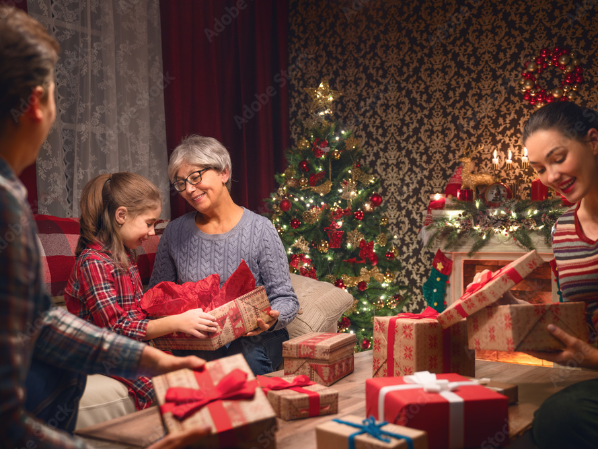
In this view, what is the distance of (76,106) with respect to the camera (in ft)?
10.6

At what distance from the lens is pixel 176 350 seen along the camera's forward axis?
6.84 feet

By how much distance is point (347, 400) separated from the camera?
153 centimetres

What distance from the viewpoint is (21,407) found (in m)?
0.72

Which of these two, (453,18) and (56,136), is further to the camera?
(453,18)

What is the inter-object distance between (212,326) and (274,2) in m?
4.27

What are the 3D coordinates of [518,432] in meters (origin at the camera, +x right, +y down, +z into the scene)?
(0.55, 0.52, 1.22)

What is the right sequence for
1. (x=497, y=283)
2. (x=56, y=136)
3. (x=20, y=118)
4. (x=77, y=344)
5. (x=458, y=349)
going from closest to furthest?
(x=20, y=118), (x=77, y=344), (x=497, y=283), (x=458, y=349), (x=56, y=136)

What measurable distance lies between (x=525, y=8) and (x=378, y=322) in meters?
3.73

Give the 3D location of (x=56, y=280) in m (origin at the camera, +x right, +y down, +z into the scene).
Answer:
(-1.06, 0.24, 2.18)

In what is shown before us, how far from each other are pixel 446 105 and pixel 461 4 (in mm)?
917

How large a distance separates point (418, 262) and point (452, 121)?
1381 millimetres

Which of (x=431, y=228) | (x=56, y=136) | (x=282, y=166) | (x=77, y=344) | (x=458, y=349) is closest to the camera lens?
(x=77, y=344)

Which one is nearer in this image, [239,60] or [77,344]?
[77,344]

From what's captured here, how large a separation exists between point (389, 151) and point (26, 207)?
4428 mm

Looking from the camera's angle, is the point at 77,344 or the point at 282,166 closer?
the point at 77,344

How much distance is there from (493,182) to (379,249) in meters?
1.20

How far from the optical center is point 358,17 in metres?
5.08

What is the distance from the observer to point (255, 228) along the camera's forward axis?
2354mm

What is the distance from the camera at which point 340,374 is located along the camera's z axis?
5.84 feet

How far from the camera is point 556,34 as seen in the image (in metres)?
4.07

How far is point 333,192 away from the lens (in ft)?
12.9

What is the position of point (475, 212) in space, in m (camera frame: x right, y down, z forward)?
(1.38, -0.09, 3.78)
